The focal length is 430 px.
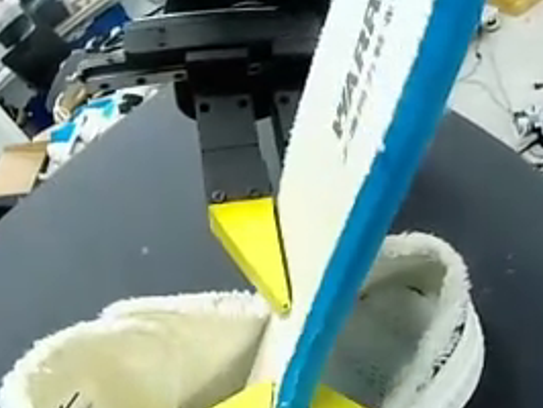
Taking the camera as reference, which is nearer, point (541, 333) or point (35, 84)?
point (541, 333)

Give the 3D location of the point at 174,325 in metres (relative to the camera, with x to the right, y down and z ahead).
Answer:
(-0.034, 0.042, 0.143)

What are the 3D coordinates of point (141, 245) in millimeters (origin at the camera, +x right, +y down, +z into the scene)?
(-106, 33, 341)

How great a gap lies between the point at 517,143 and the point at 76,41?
11.473 feet

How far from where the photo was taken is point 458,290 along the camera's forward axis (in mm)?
141

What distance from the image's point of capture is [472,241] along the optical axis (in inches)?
8.14

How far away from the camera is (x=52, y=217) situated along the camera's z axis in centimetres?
48.1

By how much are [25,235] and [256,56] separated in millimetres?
464

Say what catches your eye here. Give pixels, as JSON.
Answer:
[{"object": "insole", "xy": [395, 15]}]

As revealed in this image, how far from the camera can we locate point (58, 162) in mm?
1289

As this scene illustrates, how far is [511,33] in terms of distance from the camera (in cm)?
157.6

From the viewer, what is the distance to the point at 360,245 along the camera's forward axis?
7.0 cm

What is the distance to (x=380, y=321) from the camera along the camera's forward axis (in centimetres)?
17.3

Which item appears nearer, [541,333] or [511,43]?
[541,333]

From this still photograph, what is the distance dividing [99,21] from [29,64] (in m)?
1.127

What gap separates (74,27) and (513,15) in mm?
3714

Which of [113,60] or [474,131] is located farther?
[474,131]

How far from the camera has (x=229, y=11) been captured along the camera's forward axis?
6.20 inches
